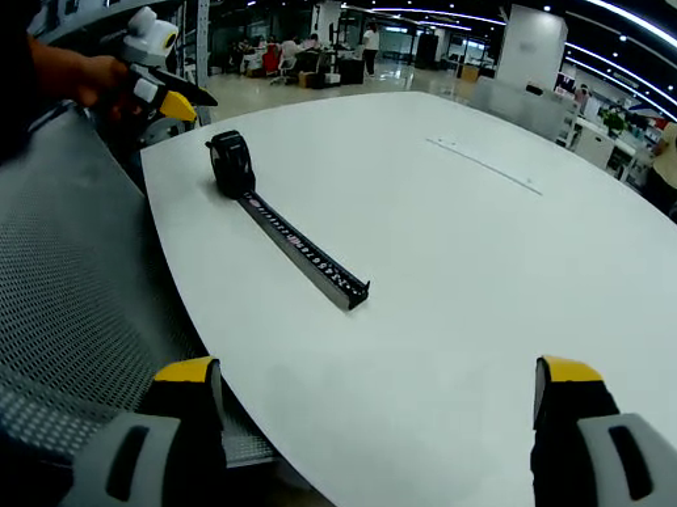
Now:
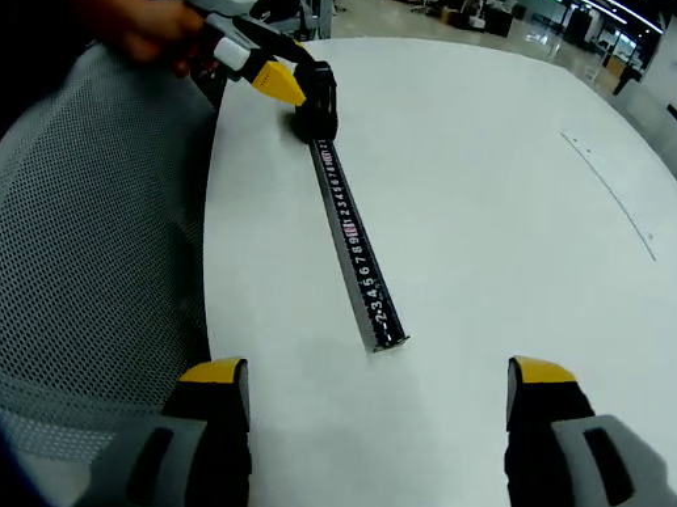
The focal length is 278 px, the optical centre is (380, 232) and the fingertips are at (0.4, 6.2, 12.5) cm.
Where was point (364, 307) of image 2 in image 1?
[327, 280]
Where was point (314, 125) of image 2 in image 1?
[238, 181]
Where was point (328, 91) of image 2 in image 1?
[243, 151]
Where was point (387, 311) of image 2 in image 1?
[345, 277]
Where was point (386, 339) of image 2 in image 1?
[354, 294]
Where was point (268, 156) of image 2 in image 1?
[207, 215]
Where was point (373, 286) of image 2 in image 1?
[327, 266]
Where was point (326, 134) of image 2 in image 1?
[247, 187]
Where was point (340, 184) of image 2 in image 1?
[273, 216]
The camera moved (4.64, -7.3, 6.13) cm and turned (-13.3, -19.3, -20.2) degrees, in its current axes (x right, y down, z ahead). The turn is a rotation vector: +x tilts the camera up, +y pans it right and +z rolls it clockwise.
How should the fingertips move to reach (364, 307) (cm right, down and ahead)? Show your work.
Same point in image 1: (327, 280)
Lens distortion: small
With the camera's turn undone = (327, 280) rotated by (13.3, 19.3, 20.2) degrees = (418, 211)
Parallax in y = 211 - 307 = -96 px
Pixels from centre = 211 - 232 = -21 px
Depth = (focal length * move down - pixels from centre * move ahead) / parallax = (278 * (-7.3) - (-21) * 6.13) / (-96) = (-2029.4 - (-128.73)) / (-96) = -1900.67 / (-96) = 19.8 cm
Right of the camera ≈ -1.2 cm
Down from the camera ≈ 5.5 cm
Offset = (right, down, depth) - fingertips = (-1.2, 5.5, 19.8) - (0.4, 6.2, 12.5) = (-1.6, -0.7, 7.3) cm
Would closing now pinch that exact spot? no
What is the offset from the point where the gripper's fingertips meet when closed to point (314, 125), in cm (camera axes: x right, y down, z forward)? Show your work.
Same point in image 1: (238, 181)
Lens distortion: too large to triangulate
Depth by eye ≈ 28.9 cm
Right of the camera ≈ -7.4 cm
Down from the camera ≈ -12.1 cm
Offset = (right, down, depth) - fingertips = (-7.4, -12.1, 28.9) - (0.4, 6.2, 12.5) = (-7.8, -18.3, 16.4) cm
Would closing now pinch that exact spot? no
